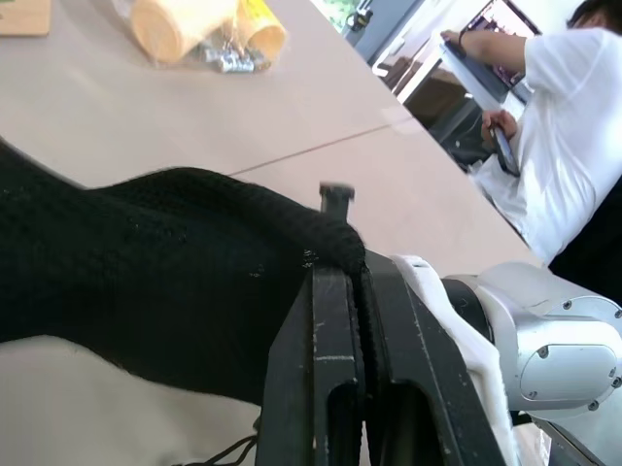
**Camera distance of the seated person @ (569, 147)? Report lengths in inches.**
35.7in

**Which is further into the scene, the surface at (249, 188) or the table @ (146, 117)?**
the table @ (146, 117)

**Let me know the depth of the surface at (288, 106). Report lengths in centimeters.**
41.4cm

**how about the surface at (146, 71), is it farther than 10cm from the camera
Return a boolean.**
true

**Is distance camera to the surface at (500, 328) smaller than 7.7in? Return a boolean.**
true

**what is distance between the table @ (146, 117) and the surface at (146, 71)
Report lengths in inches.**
2.2in

